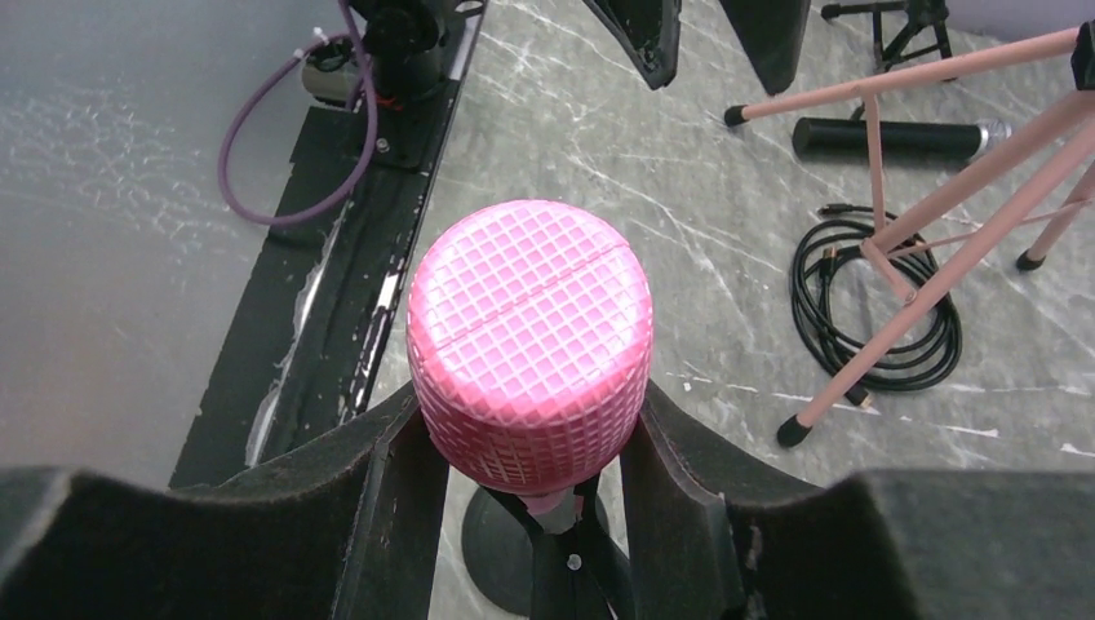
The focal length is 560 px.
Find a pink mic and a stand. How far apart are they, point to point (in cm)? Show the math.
Pink mic: pixel (530, 313), depth ≈ 9.2 cm
Stand: pixel (1047, 177), depth ≈ 31.7 cm
Gap in the image plane ≈ 29.5 cm
Depth gap = 31.7 - 9.2 = 22.5 cm
Straight-line distance = √(gap in the image plane² + depth gap²) = √(29.5² + 22.5²) = 37.1 cm
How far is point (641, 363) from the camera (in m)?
0.09
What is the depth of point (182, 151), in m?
0.50
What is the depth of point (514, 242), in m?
0.10
